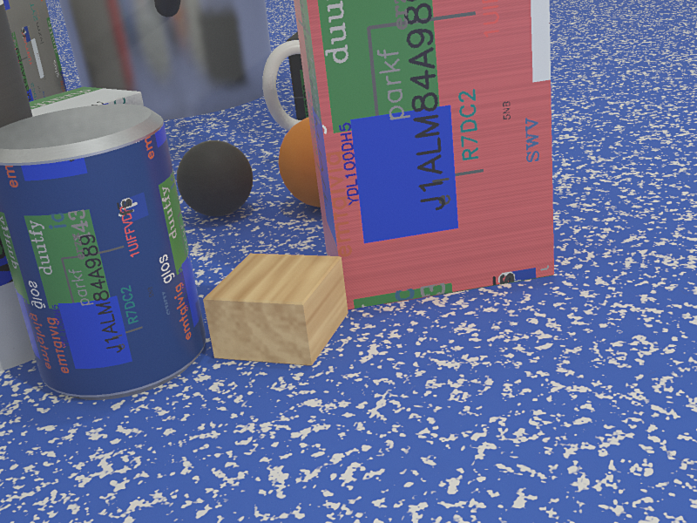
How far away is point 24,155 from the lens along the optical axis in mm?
326

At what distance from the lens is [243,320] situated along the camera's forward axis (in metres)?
0.38

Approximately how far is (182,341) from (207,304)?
19mm

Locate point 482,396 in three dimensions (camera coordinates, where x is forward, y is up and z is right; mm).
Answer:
(341, -52, 52)

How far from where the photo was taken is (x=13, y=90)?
38.7cm

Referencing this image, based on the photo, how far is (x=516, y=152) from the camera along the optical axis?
0.40 m

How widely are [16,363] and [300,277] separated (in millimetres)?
139

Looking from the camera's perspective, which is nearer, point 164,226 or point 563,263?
point 164,226

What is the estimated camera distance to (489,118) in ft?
1.30

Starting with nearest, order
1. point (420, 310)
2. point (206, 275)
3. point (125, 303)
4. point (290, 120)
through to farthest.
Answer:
point (125, 303) → point (420, 310) → point (206, 275) → point (290, 120)

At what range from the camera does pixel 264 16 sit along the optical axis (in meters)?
0.87

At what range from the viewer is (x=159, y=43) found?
798 millimetres

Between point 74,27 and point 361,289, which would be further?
point 74,27

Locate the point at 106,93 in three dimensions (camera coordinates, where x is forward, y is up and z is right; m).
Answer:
(0.624, 0.119, -0.171)

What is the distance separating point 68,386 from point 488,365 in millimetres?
175

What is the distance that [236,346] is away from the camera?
1.263ft

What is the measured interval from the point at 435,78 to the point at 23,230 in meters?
0.18

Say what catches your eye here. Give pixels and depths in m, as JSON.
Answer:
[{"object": "block", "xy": [277, 309], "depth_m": 0.370}]
